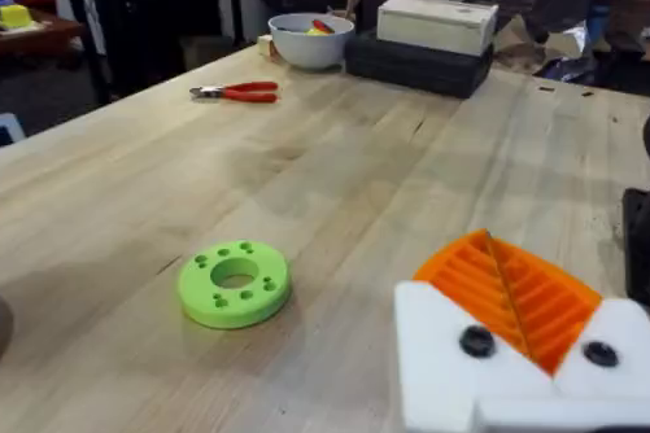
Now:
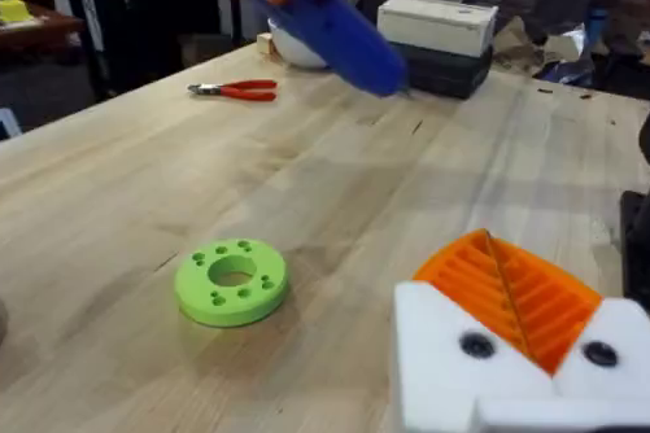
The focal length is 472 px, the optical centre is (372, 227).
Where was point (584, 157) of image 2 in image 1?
[586, 155]
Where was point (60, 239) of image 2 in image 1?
[63, 242]
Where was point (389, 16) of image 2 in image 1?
[390, 16]
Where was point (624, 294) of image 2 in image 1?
[626, 293]
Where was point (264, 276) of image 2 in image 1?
[266, 278]
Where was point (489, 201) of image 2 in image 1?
[491, 201]
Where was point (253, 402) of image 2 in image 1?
[256, 403]
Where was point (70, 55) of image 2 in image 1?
[72, 59]
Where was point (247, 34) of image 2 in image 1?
[248, 36]
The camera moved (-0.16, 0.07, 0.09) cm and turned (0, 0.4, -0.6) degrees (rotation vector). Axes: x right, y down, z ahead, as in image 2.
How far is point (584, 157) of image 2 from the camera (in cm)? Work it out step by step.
In image 1: (586, 155)
Lens distortion: small
Without the rotation = (586, 155) rotated by (0, -0.4, 0.6) degrees = (583, 157)
Disparity in x = 583 - 584 = -1 px, too small to triangulate
Estimated depth ≈ 64.5 cm
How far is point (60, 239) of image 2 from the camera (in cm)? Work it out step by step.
In image 1: (63, 242)
Lens distortion: small
Without the rotation = (63, 242) rotated by (0, -0.4, 0.6) degrees = (58, 239)
Disparity in x = 58 - 60 = -2 px, too small to triangulate
Estimated depth ≈ 43.0 cm
